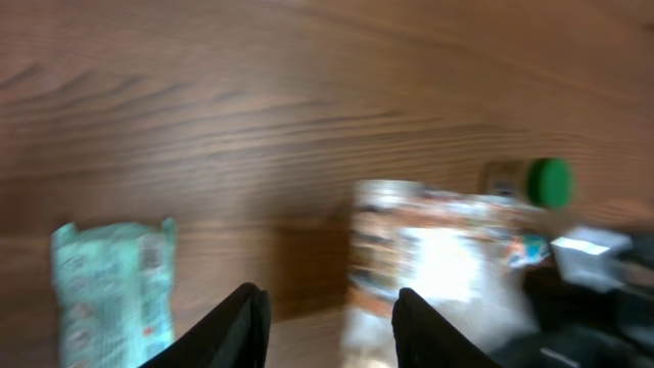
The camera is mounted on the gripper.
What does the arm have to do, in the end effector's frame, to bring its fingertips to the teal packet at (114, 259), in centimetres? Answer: You'd move 15.5 centimetres to the left, 8.1 centimetres down and 12.0 centimetres forward.
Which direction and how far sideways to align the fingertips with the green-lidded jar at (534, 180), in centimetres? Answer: Maybe 25.3 centimetres to the right.
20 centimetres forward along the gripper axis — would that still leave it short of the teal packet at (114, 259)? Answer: No
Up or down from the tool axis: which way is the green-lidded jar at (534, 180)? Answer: You'd move down.
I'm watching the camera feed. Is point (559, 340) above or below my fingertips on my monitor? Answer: In the picture, point (559, 340) is below the fingertips.
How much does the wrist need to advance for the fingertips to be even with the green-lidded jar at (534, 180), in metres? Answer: The green-lidded jar at (534, 180): 0.295 metres.
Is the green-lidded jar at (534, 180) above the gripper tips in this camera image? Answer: Yes.
